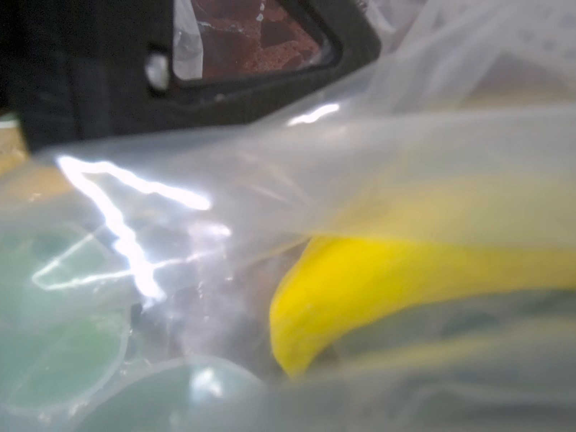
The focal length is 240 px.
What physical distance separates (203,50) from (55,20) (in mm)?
178

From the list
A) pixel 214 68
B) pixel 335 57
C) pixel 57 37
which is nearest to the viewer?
pixel 57 37

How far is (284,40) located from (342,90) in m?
0.13

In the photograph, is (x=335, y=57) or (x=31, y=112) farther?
(x=335, y=57)

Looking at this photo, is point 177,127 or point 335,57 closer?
point 177,127

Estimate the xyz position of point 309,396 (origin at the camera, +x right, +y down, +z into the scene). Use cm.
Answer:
(1.0, 8.0, 11.5)

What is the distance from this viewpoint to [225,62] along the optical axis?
0.18m

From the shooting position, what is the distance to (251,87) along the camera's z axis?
64 mm

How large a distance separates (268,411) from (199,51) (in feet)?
0.72

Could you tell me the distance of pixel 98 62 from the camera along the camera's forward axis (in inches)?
1.70

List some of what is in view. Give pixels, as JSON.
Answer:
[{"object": "yellow banana", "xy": [351, 292]}]

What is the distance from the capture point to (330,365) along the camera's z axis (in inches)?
4.69

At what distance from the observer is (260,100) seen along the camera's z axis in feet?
0.21

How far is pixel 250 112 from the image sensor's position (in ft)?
0.21

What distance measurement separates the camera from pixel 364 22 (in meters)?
0.07

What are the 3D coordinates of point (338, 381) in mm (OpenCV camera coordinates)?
(25, 75, 118)

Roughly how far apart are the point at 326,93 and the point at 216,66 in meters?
0.14

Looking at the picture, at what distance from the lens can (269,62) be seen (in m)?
0.17
